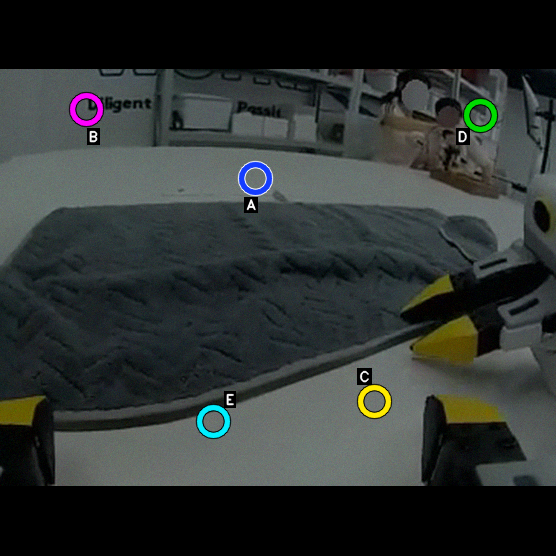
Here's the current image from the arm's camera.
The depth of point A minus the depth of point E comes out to 50.2 cm.
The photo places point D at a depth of 328.4 cm.
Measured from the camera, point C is 17.5 cm away.
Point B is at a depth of 198.1 cm.
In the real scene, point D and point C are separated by 464.8 cm, point to point.
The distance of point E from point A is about 57.4 cm.
